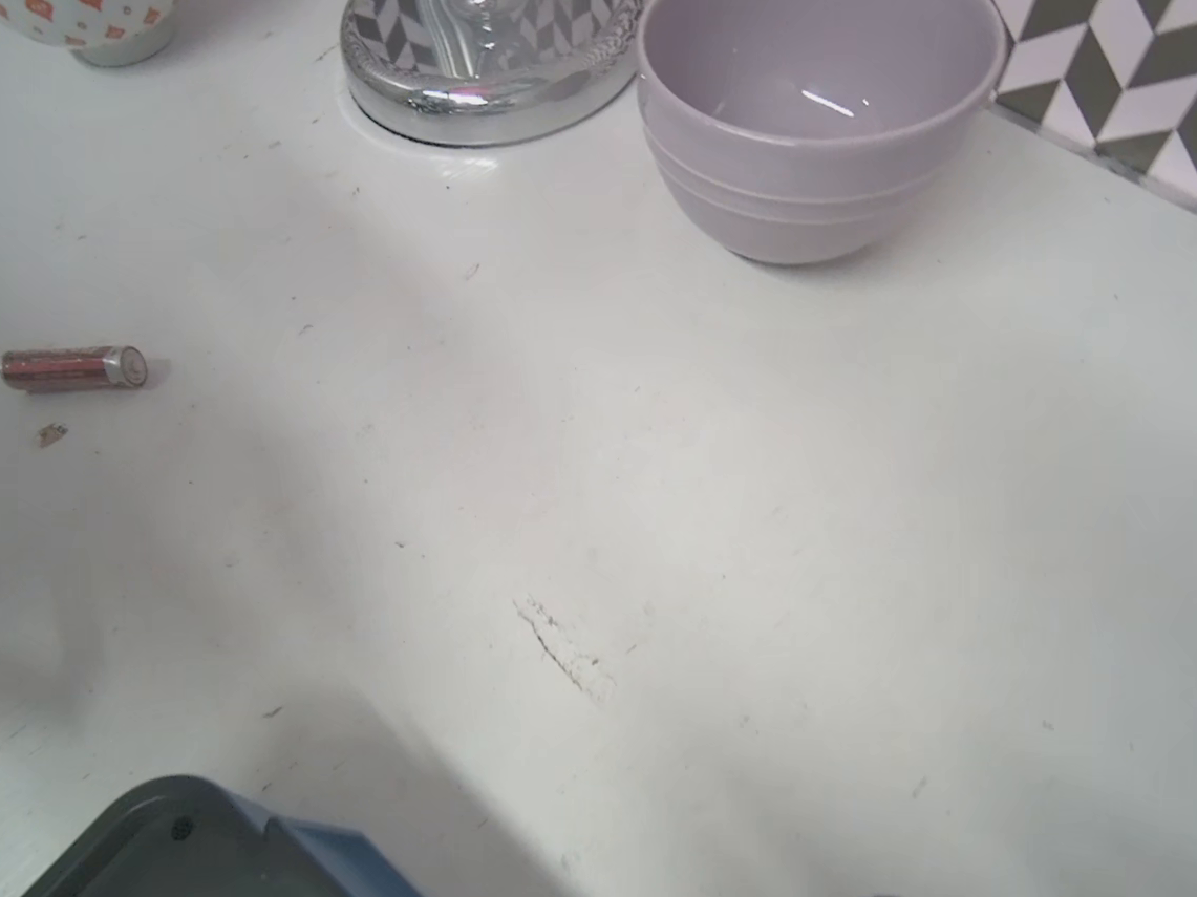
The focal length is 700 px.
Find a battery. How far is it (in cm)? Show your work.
Pixel: (71, 368)
Edges: (0, 372), (148, 366)
Apparent span = √((148 - 0)² + (372 - 366)²) = 148 px
Actual span ≈ 5.7 cm
Depth = focal length · actual span / apparent span = 700 · 5.7 / 148 = 27.0 cm
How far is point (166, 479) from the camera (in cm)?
25.4
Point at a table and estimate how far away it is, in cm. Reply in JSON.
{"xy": [932, 547], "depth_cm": 22.6}
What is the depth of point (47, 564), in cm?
24.0
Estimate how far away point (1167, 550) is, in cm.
22.3
